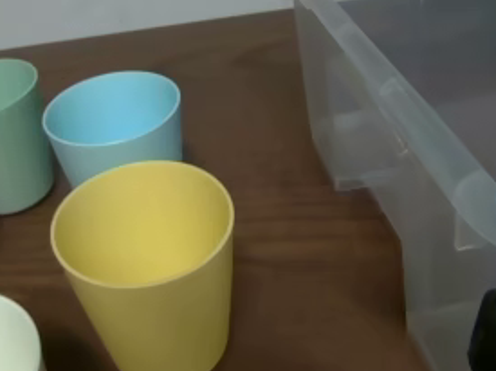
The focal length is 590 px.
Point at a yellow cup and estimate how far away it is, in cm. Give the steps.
Position in the image: (143, 224)
Opposite edges: (113, 169), (215, 364)
Apparent size = sqrt((215 - 113)^2 + (364 - 169)^2) = 220 px
Real size: about 10.0 cm
Depth = focal length * real size / apparent size = 590 * 10.0 / 220 = 26.8 cm
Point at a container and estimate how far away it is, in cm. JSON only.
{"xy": [471, 171], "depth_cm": 16.8}
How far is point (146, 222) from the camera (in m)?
0.284
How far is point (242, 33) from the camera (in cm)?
57.1
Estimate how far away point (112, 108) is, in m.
0.353
